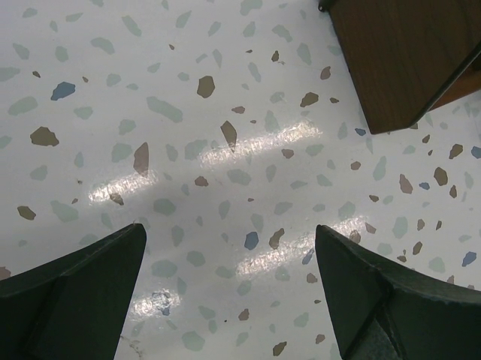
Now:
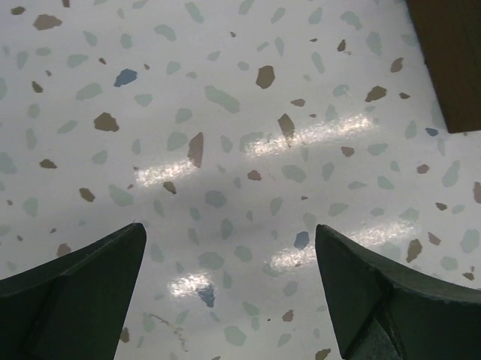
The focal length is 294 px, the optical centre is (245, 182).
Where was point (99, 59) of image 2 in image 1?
[33, 72]
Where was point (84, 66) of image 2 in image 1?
[16, 79]
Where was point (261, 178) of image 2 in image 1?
[208, 184]
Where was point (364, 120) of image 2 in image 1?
[301, 123]
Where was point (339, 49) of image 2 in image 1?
[273, 59]
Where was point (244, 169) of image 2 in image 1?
[191, 175]
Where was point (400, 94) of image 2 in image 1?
[331, 98]
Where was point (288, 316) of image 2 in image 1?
[244, 315]
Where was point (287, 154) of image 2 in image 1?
[231, 158]
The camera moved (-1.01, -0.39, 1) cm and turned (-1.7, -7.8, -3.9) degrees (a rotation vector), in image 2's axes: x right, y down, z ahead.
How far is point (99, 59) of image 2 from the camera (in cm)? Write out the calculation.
In image 1: (33, 72)
Lens distortion: small
Without the rotation = (33, 72) rotated by (1.7, 7.8, 3.9) degrees = (94, 59)
Parallax in x = 94 - 99 = -5 px, too small to triangulate
Depth by eye ~ 22.6 cm
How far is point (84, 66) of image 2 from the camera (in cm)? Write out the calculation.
In image 1: (16, 79)
Lens distortion: small
Without the rotation = (16, 79) rotated by (1.7, 7.8, 3.9) degrees = (79, 66)
Parallax in x = 79 - 84 = -5 px, too small to triangulate
Depth by eye ~ 22.6 cm
